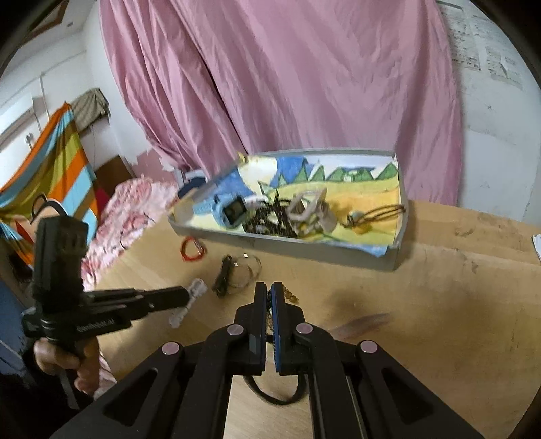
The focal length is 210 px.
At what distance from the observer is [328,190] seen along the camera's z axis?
12.35 inches

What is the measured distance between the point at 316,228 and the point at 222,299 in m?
0.136

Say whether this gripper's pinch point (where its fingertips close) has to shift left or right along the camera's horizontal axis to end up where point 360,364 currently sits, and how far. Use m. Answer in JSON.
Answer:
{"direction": "right", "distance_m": 0.033}

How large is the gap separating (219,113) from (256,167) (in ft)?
1.638

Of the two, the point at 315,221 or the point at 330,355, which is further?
the point at 315,221

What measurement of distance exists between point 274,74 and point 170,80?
1.603ft

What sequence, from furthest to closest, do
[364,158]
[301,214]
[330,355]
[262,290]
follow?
[364,158] > [301,214] > [262,290] > [330,355]

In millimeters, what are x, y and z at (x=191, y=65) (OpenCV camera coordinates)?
(-330, -738, 629)

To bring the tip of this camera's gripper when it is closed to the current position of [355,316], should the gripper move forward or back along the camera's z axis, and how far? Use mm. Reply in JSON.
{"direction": "forward", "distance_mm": 30}

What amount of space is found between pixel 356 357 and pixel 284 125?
2.982ft

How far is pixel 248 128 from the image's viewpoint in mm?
790

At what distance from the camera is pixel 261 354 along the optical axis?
0.070 metres

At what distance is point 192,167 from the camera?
1.168 metres

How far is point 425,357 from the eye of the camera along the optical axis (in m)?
0.106

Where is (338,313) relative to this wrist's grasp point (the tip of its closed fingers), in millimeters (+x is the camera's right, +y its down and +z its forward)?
(62, 33, 38)

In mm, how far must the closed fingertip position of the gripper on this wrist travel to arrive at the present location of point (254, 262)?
120

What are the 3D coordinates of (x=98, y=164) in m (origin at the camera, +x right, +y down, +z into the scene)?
(-1.983, -0.830, 1.743)

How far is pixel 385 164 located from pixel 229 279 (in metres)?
0.304

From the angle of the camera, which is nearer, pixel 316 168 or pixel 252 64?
pixel 316 168

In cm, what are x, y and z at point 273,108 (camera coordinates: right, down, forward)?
(2.4, -53.9, 76.5)

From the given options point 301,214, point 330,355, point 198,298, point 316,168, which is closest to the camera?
point 330,355

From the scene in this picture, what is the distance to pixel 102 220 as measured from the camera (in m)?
1.555

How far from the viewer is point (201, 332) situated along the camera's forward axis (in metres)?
0.191

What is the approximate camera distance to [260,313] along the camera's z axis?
0.292 feet

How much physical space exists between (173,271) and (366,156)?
0.379m

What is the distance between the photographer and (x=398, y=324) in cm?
13.8

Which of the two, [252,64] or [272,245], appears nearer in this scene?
[272,245]
